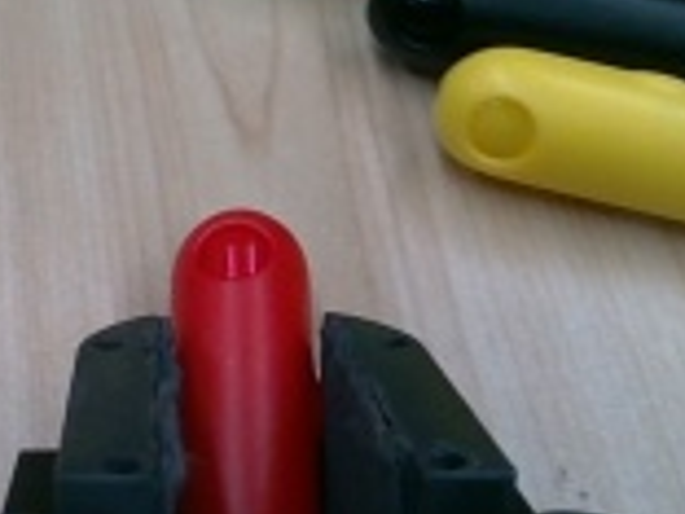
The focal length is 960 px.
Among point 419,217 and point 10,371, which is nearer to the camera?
point 10,371

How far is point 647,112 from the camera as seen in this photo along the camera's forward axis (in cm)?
12.4

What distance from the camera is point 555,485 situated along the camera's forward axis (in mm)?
116

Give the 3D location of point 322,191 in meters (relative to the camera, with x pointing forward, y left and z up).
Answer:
(0.131, 0.003, 0.009)

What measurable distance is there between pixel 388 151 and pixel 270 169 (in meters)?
0.017

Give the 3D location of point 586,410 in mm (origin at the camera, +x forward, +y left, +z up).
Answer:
(121, -29, -19)

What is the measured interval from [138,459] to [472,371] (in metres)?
0.061

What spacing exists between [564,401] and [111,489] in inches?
2.74

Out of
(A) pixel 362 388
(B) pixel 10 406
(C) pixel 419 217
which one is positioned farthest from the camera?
(C) pixel 419 217

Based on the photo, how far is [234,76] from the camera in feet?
0.455

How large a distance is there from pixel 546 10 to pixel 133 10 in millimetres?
58

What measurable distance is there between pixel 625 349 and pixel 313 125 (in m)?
0.050

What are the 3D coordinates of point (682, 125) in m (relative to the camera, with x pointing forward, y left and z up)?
(0.124, -0.040, 0.015)

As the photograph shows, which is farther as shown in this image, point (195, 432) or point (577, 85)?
point (577, 85)

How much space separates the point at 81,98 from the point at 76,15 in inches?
0.62

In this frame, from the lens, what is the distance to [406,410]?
0.078m

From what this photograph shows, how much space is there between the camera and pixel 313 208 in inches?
5.11

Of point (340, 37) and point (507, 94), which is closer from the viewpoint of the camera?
point (507, 94)

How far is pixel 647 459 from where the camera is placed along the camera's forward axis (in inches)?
4.70

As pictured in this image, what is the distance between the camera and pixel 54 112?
13.1cm

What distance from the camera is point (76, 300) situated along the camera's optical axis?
0.385 feet

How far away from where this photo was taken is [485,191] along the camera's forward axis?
135 millimetres

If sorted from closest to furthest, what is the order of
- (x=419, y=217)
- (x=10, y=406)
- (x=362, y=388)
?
1. (x=362, y=388)
2. (x=10, y=406)
3. (x=419, y=217)
